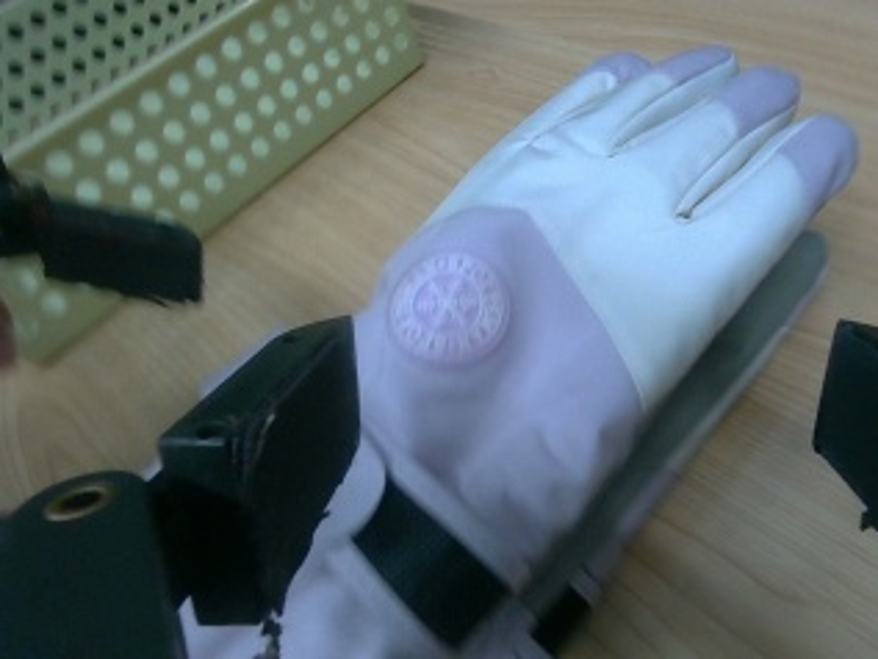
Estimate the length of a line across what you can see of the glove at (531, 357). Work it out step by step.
True size ≈ 7.5 cm
Opposite edges: (400, 252), (634, 439)
Size in the image = √((634 − 400)² + (439 − 252)²) = 300 px
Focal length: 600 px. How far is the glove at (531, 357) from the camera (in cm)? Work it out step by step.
Distance = focal length × true size / size in the image = 600 × 7.5 / 300 = 15.0 cm
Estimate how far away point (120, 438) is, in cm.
24.3
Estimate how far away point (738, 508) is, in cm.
17.6
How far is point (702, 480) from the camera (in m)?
0.183
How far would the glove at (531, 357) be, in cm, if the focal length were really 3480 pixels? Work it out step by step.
Distance = focal length × true size / size in the image = 3480 × 7.5 / 300 = 87.0 cm
